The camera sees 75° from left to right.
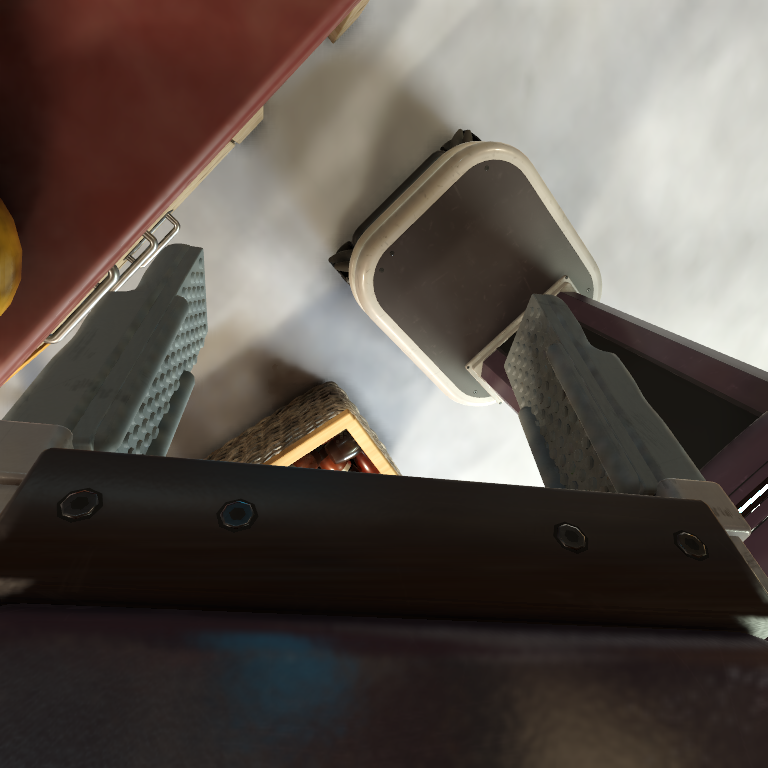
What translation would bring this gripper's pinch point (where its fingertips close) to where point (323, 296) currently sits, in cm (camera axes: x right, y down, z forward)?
(-13.4, -17.9, 99.1)

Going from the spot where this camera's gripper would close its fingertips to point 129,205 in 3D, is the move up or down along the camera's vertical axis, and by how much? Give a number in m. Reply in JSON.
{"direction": "up", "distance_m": 0.086}

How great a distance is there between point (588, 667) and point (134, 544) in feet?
0.166

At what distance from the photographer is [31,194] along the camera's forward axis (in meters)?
0.288

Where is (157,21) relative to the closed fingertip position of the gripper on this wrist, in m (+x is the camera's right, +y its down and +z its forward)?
(-0.118, -0.174, 0.118)

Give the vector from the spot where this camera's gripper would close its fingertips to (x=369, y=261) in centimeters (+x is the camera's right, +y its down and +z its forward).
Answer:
(-2.1, -19.7, 73.8)

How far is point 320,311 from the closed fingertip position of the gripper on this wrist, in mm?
1024

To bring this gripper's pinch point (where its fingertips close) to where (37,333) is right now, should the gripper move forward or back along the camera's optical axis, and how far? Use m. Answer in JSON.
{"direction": "forward", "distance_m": 0.168}

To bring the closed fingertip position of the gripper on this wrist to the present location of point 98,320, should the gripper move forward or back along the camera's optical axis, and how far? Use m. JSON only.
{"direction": "back", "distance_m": 0.050}

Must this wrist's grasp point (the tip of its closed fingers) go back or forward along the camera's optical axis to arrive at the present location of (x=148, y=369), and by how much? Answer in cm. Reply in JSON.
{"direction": "back", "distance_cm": 5.7}

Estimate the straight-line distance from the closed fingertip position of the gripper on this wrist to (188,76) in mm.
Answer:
227

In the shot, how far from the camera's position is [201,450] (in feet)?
4.034

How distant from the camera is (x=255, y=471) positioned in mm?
66

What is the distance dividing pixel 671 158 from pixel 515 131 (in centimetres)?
41.3

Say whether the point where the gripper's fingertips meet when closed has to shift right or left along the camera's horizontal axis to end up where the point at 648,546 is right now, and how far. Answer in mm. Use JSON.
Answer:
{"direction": "right", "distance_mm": 41}

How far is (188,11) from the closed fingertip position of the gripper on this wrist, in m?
0.239

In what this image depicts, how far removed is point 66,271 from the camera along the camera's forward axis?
1.011 feet

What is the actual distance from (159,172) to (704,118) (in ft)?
4.392

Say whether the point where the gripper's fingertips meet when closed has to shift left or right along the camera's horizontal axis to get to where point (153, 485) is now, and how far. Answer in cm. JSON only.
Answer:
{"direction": "left", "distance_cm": 2.4}

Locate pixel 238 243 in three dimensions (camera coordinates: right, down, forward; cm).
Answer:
(-30.9, -29.8, 105.9)
